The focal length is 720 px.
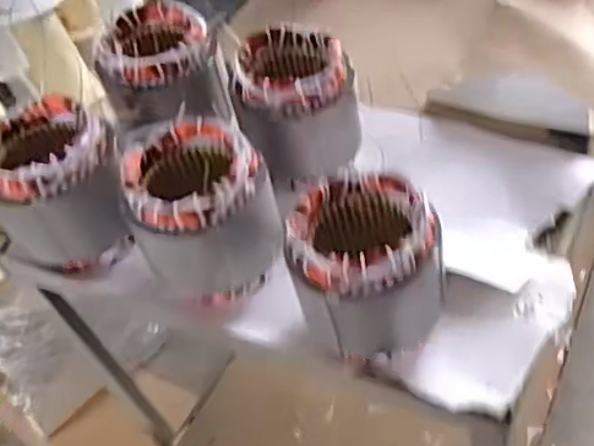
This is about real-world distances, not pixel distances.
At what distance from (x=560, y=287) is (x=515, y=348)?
0.10 m

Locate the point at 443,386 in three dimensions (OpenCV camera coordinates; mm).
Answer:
(158, 175, 744)

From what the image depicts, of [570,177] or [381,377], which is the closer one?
[381,377]

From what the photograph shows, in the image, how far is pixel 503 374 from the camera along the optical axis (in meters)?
0.74

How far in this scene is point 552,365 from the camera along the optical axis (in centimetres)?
138.4

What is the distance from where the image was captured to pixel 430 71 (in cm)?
110.7

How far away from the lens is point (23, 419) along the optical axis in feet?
5.54

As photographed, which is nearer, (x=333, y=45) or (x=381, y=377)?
(x=381, y=377)

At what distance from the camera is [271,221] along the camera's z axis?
82.9 centimetres

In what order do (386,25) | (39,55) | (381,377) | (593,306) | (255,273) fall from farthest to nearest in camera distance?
(39,55) > (593,306) > (386,25) > (255,273) > (381,377)

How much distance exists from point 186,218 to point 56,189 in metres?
0.18

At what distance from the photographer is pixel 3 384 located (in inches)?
71.74

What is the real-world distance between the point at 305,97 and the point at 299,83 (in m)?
0.02

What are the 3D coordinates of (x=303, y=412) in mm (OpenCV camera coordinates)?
(19, 392, 1492)

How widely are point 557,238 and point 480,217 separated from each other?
0.10 m

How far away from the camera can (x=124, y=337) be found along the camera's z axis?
72.73 inches

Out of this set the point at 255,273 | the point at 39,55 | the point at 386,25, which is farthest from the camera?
the point at 39,55

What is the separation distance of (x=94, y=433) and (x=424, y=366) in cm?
127.1

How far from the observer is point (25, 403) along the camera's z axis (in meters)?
1.82

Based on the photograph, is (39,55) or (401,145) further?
(39,55)

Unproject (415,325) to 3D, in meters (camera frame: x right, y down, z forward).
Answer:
(0.128, 0.109, 0.751)

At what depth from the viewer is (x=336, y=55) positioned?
889mm

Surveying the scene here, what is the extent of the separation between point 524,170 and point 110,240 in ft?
1.74
